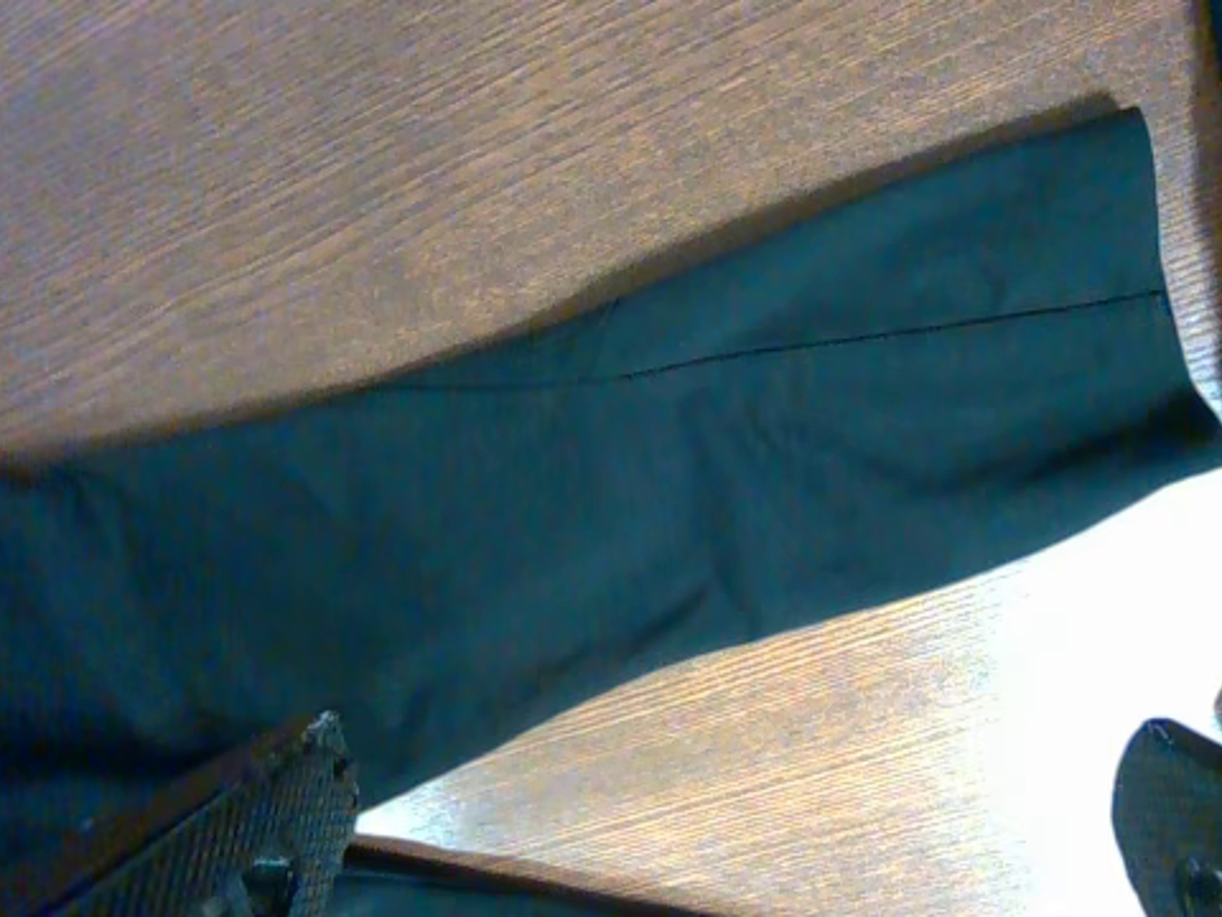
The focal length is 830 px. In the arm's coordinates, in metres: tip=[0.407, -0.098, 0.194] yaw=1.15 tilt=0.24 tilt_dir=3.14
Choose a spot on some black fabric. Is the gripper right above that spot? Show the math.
Black fabric: pixel (828, 424)
Going straight down, the gripper lands at: (793, 437)
Offset right in the image ≈ 0.012 m
Offset up in the image ≈ 0.005 m
Image right, in the arm's axes = (cos(yaw), sin(yaw)) = (cos(1.15), sin(1.15)) = (0.408, 0.913)
Image up, in the arm's axes = (-sin(yaw), cos(yaw)) = (-0.913, 0.408)
Move = offset right * image right + offset up * image up = 0.012 * (0.408, 0.913) + 0.005 * (-0.913, 0.408) = (0.000, 0.013) m
New position = tip + move = (0.407, -0.098) + (0.000, 0.013) = (0.407, -0.085) m
Distance to move = sqrt(0.000^2 + 0.013^2) = 0.013 m
Lined up (within 0.02 m)? 0.013 < 0.02, so yes
